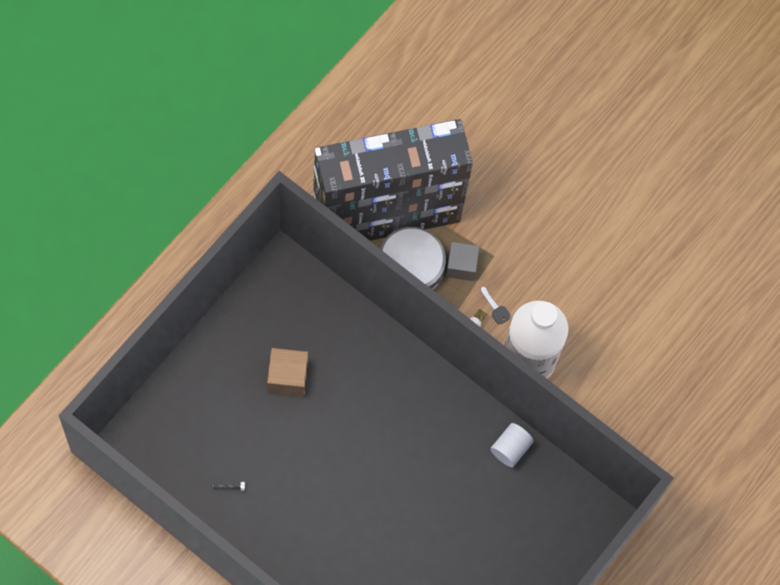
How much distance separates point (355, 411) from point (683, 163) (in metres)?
0.547

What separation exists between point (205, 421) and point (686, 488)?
60.4 cm

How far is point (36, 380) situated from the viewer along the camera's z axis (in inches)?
143.42

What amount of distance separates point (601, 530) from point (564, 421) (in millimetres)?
163

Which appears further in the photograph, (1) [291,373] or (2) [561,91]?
(2) [561,91]

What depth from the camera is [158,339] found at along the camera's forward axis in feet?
9.030

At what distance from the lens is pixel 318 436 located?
9.261ft

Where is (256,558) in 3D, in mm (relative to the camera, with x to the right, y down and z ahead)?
(-163, 324, 2770)

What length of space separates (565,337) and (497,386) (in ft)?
0.380

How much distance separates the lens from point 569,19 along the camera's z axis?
9.926 feet

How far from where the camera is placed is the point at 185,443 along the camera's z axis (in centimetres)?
281.2

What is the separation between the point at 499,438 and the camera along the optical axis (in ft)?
9.214

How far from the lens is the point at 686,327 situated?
2.894 m

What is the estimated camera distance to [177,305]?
8.937 feet

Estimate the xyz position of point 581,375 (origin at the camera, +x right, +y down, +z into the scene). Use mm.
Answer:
(242, 104, 2867)

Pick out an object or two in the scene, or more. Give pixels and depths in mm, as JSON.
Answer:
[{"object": "block", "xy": [287, 372], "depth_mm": 2800}, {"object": "box", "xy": [396, 179], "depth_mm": 2722}]
